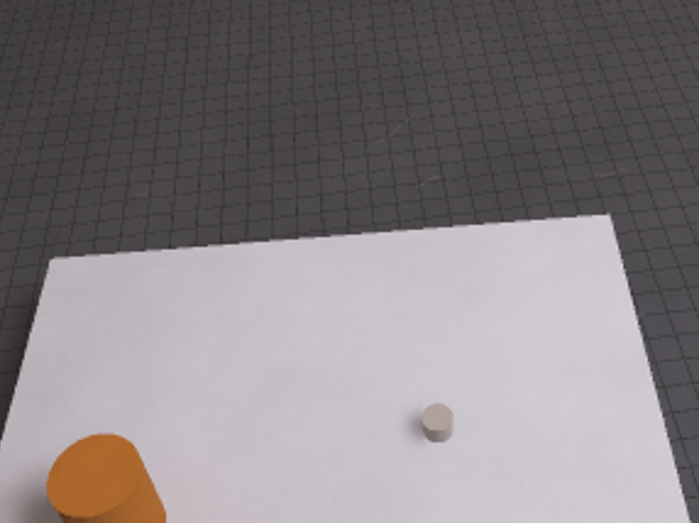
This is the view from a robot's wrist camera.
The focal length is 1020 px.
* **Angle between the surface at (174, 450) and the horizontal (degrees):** 0°
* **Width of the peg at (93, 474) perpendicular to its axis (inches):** 0.9 inches
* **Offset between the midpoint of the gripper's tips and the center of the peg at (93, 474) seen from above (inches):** 4.2 inches
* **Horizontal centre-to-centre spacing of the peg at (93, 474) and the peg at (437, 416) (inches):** 3.6 inches
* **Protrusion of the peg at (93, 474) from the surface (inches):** 1.1 inches
